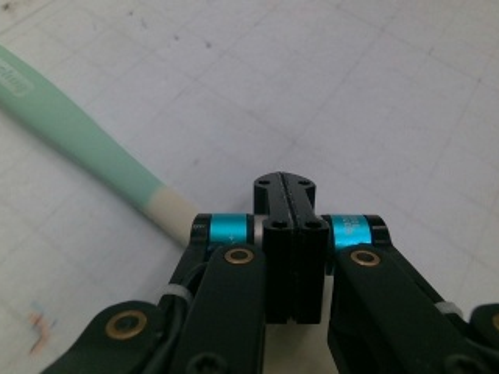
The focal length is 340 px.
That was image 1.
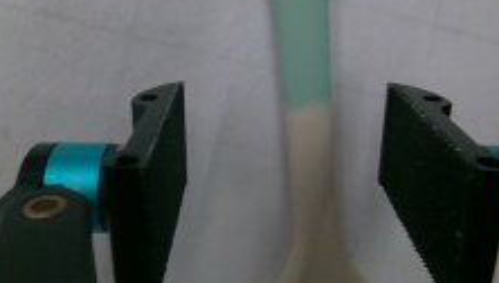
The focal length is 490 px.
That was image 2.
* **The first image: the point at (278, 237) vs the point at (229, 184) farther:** the point at (229, 184)
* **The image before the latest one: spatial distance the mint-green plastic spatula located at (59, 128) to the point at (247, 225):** 8.2 cm
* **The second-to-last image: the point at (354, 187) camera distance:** 12.2 cm
